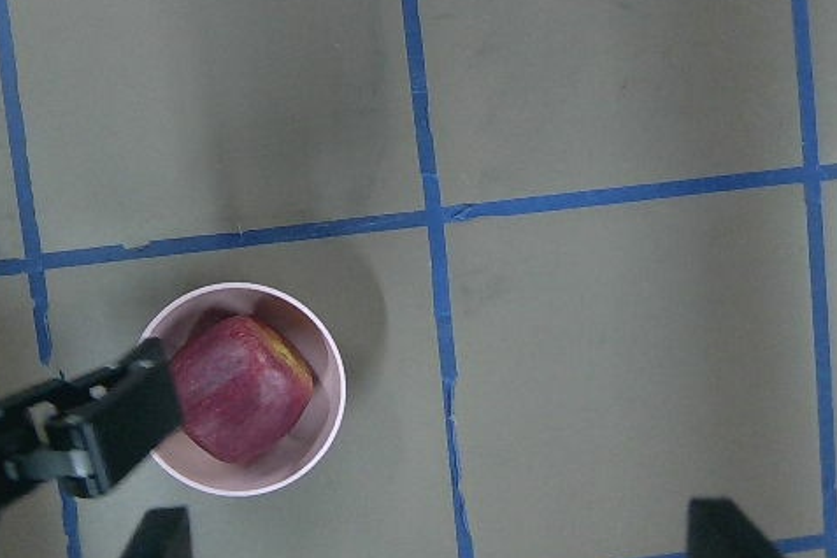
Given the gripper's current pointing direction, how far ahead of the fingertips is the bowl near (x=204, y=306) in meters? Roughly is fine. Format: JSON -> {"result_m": 0.32}
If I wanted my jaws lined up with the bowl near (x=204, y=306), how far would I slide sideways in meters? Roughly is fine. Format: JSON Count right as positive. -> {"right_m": -0.12}
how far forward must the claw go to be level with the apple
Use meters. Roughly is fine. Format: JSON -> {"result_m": 0.30}
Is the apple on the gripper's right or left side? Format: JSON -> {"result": "left"}
